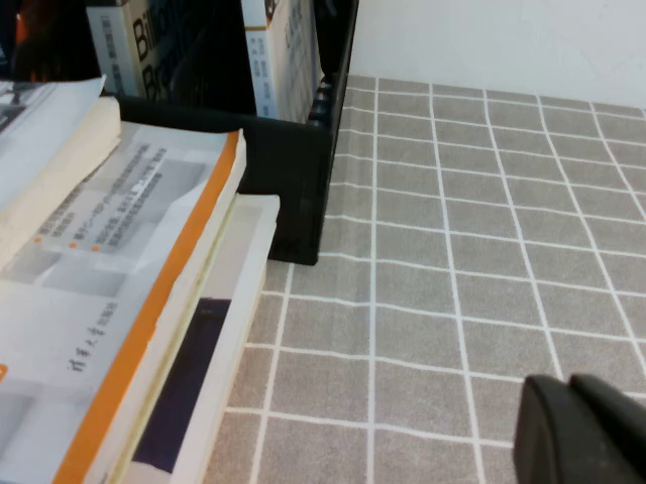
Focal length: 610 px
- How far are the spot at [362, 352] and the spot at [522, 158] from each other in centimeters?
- 25.4cm
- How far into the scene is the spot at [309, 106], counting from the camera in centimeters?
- 45.5cm
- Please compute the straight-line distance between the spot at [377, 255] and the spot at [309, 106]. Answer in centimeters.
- 14.2cm
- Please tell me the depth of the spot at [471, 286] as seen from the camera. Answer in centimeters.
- 36.6cm
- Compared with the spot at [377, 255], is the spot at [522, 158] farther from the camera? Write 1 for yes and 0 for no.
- 1
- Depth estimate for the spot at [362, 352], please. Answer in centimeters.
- 31.7cm
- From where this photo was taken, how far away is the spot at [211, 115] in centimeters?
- 30.3cm
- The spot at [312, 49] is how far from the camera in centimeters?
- 45.3cm
